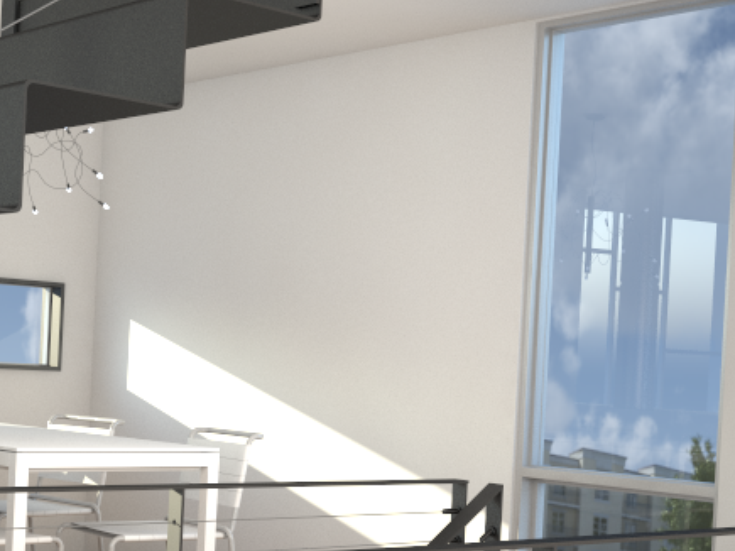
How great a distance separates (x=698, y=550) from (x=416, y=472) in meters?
1.15

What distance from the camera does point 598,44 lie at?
200 inches

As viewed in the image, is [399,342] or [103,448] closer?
[103,448]

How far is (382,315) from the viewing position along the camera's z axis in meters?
5.61

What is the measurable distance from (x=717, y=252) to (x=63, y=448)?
6.80 ft

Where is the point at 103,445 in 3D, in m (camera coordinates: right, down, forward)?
(-0.77, 0.49, 4.31)

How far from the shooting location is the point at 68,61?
89.9 inches

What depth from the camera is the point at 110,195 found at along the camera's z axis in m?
6.96

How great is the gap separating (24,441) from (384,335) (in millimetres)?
1704

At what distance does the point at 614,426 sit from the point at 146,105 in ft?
10.3

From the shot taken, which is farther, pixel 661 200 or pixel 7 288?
pixel 7 288

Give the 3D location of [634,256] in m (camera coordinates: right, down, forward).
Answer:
(0.86, -0.06, 4.90)

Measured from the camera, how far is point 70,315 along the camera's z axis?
22.6 feet

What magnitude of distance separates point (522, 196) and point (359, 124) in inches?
35.0

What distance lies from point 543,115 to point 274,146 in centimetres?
136

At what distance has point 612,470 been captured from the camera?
4883mm

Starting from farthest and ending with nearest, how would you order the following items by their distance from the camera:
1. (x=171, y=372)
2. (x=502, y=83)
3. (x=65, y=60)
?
(x=171, y=372)
(x=502, y=83)
(x=65, y=60)

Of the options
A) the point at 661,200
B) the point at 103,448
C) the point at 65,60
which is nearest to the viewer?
the point at 65,60

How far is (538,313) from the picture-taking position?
514 cm

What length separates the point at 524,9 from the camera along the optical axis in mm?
5060

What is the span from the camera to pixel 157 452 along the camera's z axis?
4.36 meters

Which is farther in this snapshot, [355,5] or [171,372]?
[171,372]

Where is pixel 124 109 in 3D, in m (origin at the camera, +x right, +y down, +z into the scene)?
(-0.34, -0.23, 2.07)
